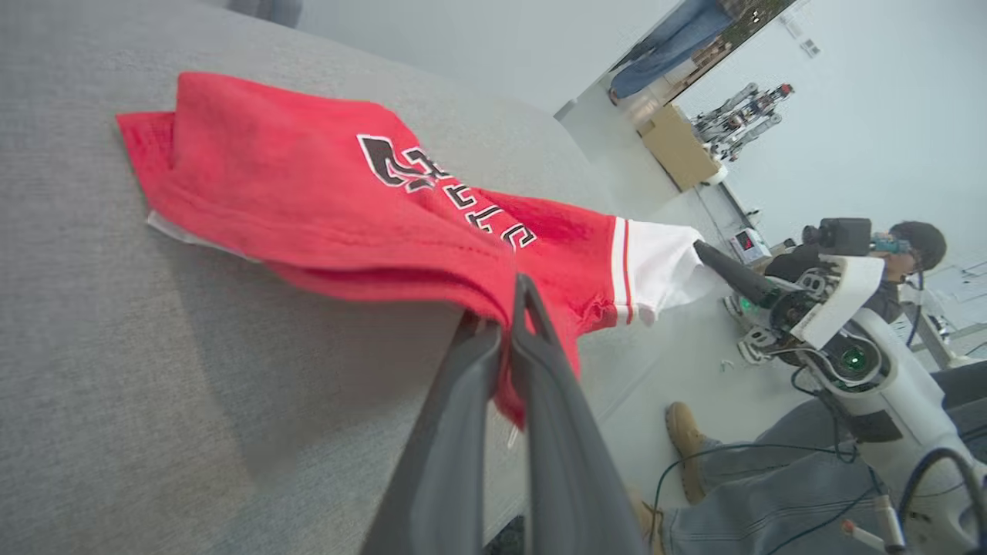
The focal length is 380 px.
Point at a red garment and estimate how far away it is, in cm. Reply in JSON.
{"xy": [289, 174], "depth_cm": 19.3}
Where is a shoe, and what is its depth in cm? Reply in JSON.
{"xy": [687, 438], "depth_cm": 110.3}
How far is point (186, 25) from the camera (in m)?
0.283
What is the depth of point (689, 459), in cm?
105.4
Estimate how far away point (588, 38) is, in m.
1.022
